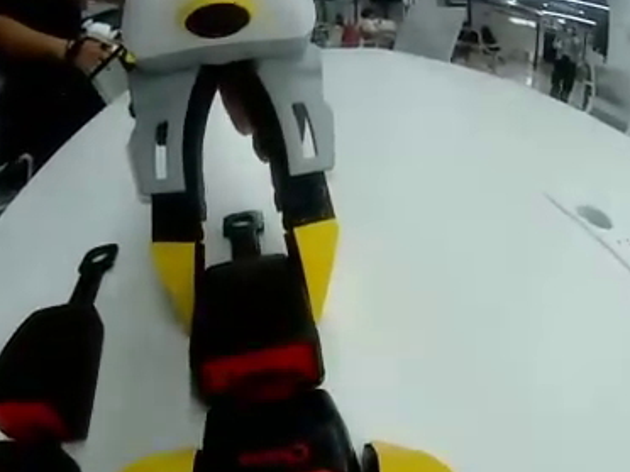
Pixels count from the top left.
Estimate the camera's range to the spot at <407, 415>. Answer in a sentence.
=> The camera is 13.2 cm from the spot at <407, 415>.
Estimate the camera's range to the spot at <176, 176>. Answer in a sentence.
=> The camera is 15.0 cm from the spot at <176, 176>.
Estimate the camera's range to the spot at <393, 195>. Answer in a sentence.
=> The camera is 29.4 cm from the spot at <393, 195>.
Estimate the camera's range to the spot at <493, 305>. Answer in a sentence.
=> The camera is 18.5 cm from the spot at <493, 305>.
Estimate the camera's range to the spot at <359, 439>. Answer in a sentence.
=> The camera is 12.3 cm from the spot at <359, 439>.
